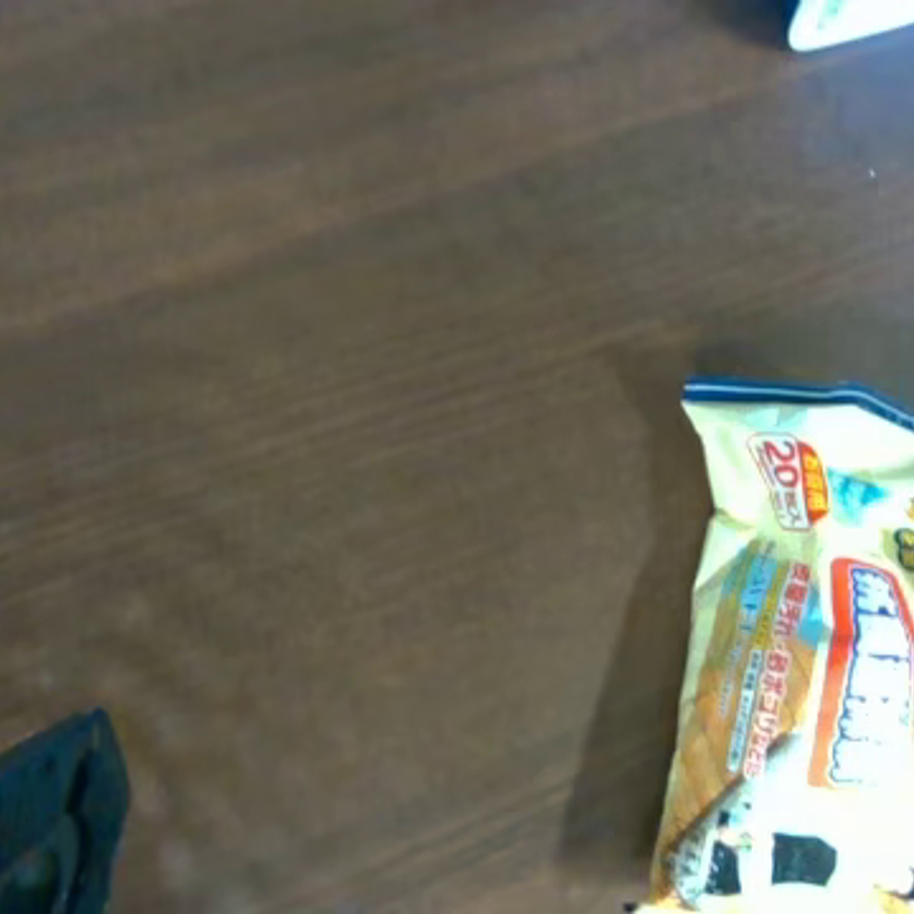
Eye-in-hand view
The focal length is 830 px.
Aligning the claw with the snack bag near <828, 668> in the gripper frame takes 104 mm right and 124 mm down.
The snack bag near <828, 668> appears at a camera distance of 293 mm.
